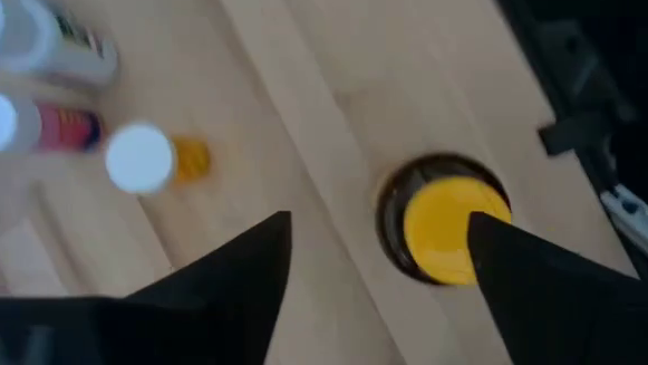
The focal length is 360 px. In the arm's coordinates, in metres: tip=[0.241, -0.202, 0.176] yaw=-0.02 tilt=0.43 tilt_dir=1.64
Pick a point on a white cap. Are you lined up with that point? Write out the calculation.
White cap: at (141, 157)
Where the gripper would land: (376, 209)
Error right in the picture ≈ -0.153 m
Error up in the picture ≈ 0.036 m
Picture right, in the arm's axes = (cos(yaw), sin(yaw)) = (cos(-0.02), sin(-0.02)) = (1.000, -0.020)
Picture up, in the arm's axes = (-sin(yaw), cos(yaw)) = (0.020, 1.000)
Move = error right · picture right + error up · picture up = -0.153 · (1.000, -0.020) + 0.036 · (0.020, 1.000) = (-0.152, 0.039) m
Goal = tip + move = (0.241, -0.202) + (-0.152, 0.039) = (0.089, -0.163) m
Distance to move = √((-0.152)² + 0.039²) = 0.157 m
Lined up (within 0.02 m)? 0.157 ≥ 0.02, so no
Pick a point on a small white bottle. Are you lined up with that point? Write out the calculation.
Small white bottle: at (51, 48)
Where the gripper would land: (376, 209)
Error right in the picture ≈ -0.216 m
Error up in the picture ≈ 0.111 m
Picture right, in the arm's axes = (cos(yaw), sin(yaw)) = (cos(-0.02), sin(-0.02)) = (1.000, -0.020)
Picture up, in the arm's axes = (-sin(yaw), cos(yaw)) = (0.020, 1.000)
Move = error right · picture right + error up · picture up = -0.216 · (1.000, -0.020) + 0.111 · (0.020, 1.000) = (-0.214, 0.115) m
Goal = tip + move = (0.241, -0.202) + (-0.214, 0.115) = (0.027, -0.087) m
Distance to move = √((-0.214)² + 0.115²) = 0.243 m
Lined up (within 0.02 m)? 0.243 ≥ 0.02, so no
